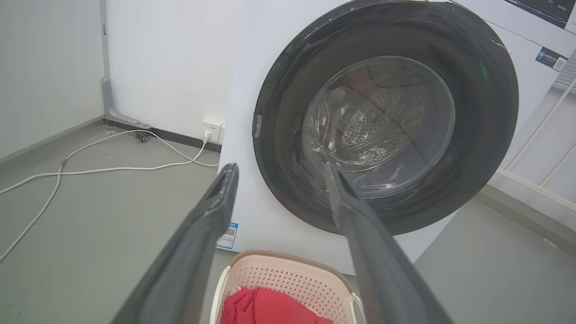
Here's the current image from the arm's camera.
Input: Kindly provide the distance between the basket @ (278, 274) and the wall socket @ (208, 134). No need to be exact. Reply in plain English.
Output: The real-world distance between the basket @ (278, 274) and the wall socket @ (208, 134) is approximately 83 centimetres.
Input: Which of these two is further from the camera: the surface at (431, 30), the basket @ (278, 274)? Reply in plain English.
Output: Between the surface at (431, 30) and the basket @ (278, 274), the one lying at greater depth is the basket @ (278, 274).
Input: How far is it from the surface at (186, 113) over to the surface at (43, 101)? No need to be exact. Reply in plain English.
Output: distance from the surface at (186, 113) to the surface at (43, 101) is roughly 53 centimetres
